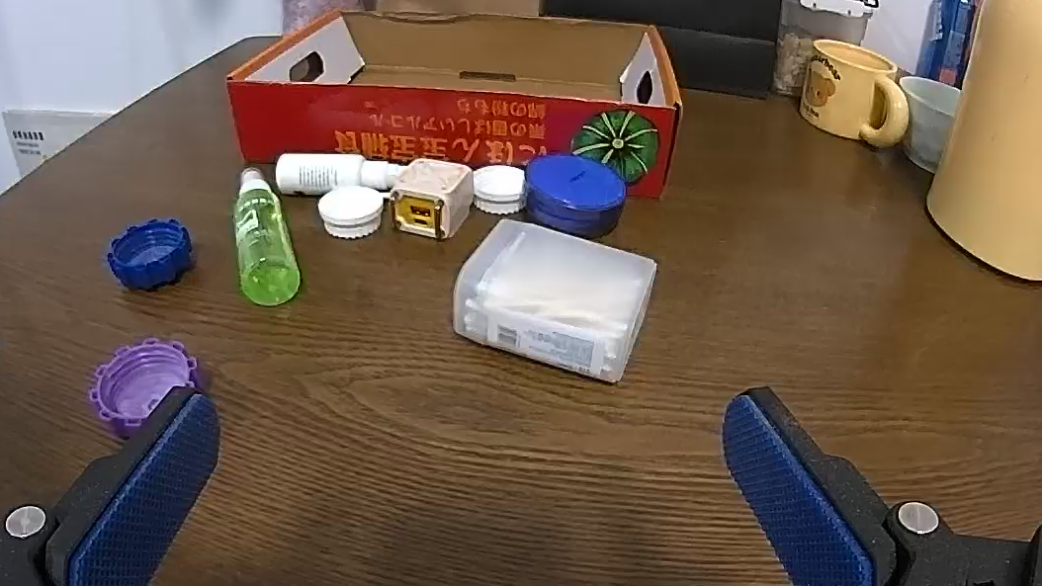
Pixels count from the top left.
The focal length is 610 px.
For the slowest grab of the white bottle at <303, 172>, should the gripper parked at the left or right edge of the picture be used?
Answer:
Right
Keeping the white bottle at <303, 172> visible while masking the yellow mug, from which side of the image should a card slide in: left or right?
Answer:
Right
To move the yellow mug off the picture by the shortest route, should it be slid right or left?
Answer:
Right
